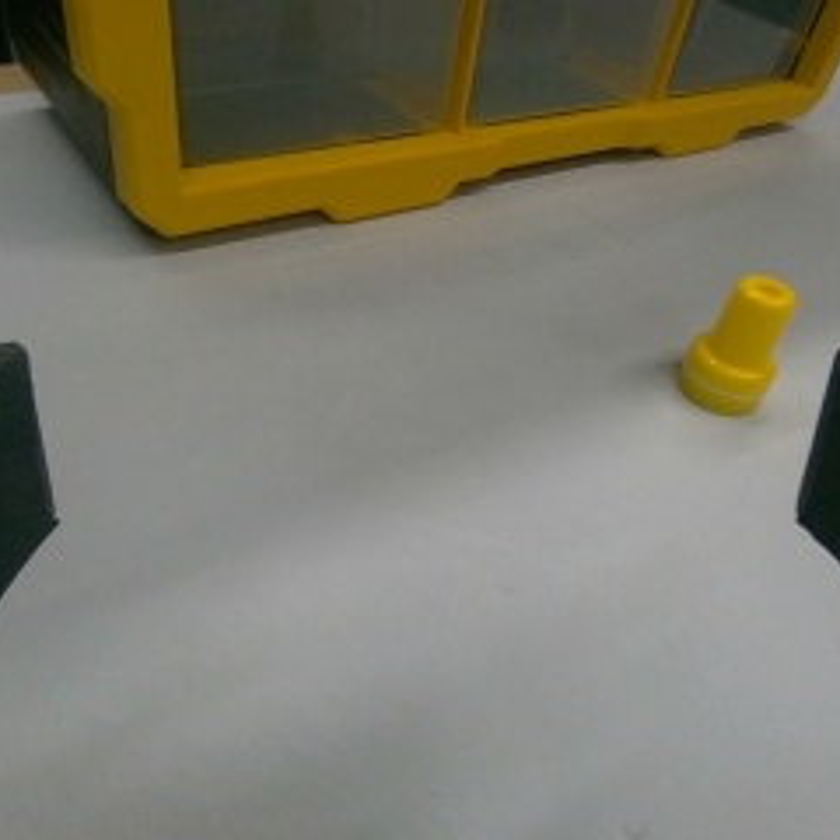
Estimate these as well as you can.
Operator: narrower than 0.9 cm, the peg at (740, 348)? (yes/no)
Robot: No
Operator: Can you tell how far the peg at (740, 348) is from the camera in cm? Leave out the unit.
Robot: 22.5
Operator: Give the true size of the peg at (740, 348) along its longest axis. Give it in cm. Leave out the unit.
Robot: 4.4
